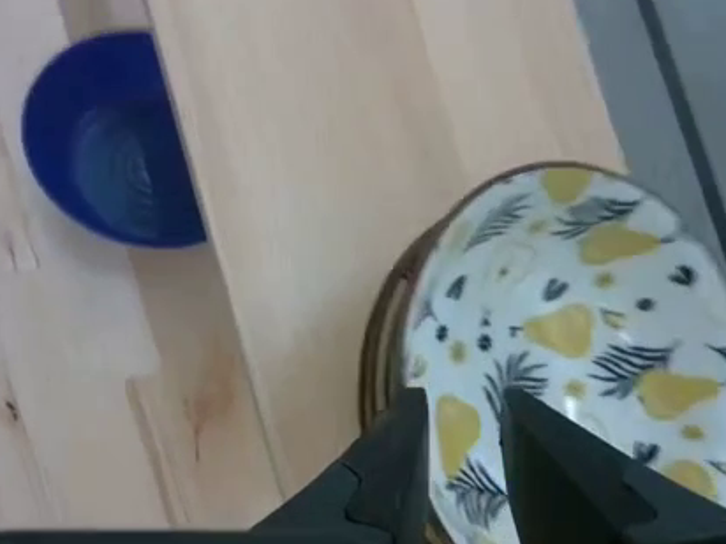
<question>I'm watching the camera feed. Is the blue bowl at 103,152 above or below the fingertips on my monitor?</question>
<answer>The blue bowl at 103,152 appears above the fingertips in the 2D image.</answer>
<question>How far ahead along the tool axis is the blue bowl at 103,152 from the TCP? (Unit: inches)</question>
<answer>9.0 inches more.</answer>
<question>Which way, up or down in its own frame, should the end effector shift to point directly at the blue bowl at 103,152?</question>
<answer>Shift up.</answer>
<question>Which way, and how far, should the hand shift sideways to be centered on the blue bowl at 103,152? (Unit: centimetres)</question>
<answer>Best guess: 18.0 centimetres left.</answer>
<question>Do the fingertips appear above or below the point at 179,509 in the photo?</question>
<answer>The fingertips appear above the point at 179,509 in the photo.</answer>
